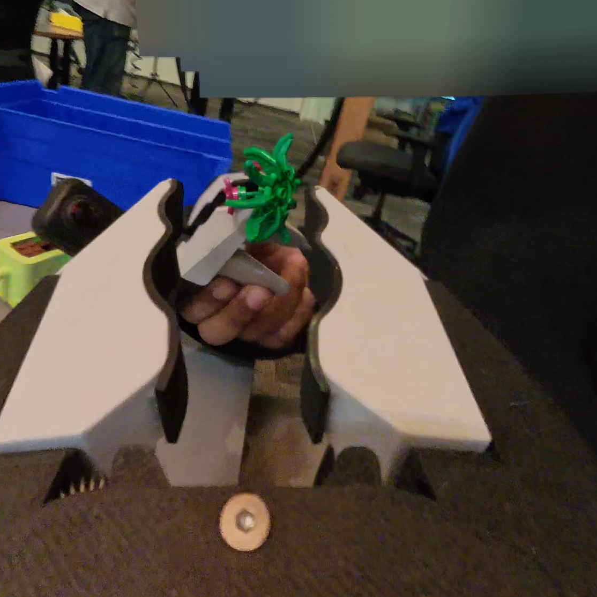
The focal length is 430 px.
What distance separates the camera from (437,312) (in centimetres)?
9.0

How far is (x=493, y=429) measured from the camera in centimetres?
7.2

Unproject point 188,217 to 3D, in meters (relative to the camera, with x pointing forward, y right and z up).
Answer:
(0.259, -0.070, 0.052)

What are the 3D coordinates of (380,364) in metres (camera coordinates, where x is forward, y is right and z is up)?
(0.079, 0.013, -0.010)

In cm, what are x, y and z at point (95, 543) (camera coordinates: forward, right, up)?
(5.1, -2.3, -2.7)

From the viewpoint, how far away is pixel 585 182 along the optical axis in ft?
0.647

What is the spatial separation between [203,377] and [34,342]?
0.225 meters

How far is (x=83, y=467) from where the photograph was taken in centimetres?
6.3

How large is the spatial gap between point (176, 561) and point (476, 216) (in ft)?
0.799

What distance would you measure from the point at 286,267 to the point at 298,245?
0.036 meters

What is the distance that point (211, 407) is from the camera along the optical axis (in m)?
0.277

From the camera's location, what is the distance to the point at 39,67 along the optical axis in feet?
8.253

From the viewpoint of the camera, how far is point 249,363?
32.0 centimetres

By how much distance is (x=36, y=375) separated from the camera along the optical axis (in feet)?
0.230

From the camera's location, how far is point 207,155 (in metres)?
0.579
